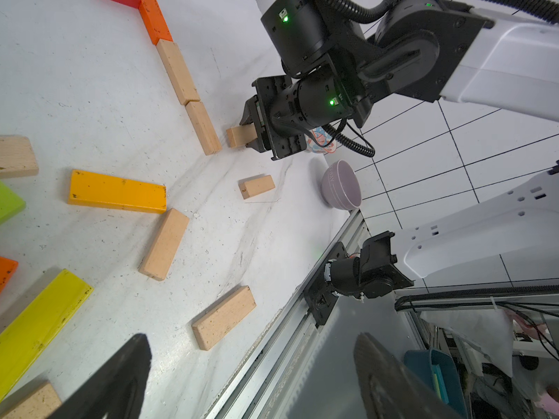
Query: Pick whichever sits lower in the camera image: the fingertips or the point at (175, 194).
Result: the fingertips
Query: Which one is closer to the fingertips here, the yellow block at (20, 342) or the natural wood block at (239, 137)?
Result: the yellow block
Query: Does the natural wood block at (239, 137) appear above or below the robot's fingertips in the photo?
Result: above
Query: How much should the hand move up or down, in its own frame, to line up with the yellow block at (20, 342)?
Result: 0.066 m down
